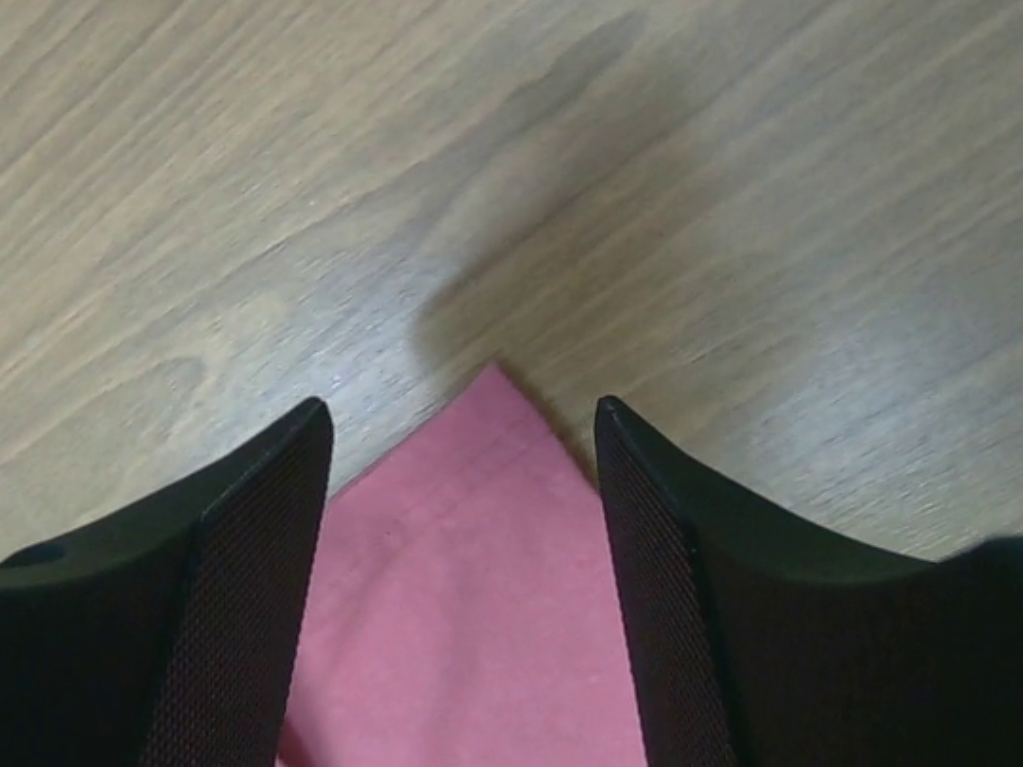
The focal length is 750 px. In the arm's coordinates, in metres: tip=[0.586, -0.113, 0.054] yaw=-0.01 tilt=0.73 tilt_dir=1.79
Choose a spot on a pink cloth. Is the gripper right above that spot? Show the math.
Pink cloth: pixel (465, 644)
Going straight down, the gripper lands at: (488, 377)
Error right in the image ≈ -0.007 m
Error up in the image ≈ -0.073 m
Image right, in the arm's axes = (cos(yaw), sin(yaw)) = (cos(-0.01), sin(-0.01)) = (1.000, -0.010)
Image up, in the arm's axes = (-sin(yaw), cos(yaw)) = (0.010, 1.000)
Move = error right × image right + error up × image up = -0.007 × (1.000, -0.010) + (-0.073) × (0.010, 1.000) = (-0.008, -0.073) m
Target = tip + move = (0.586, -0.113) + (-0.008, -0.073) = (0.578, -0.186) m
Length of the move = √((-0.008)² + (-0.073)²) = 0.073 m
Lined up (within 0.02 m)? 0.073 ≥ 0.02, so no
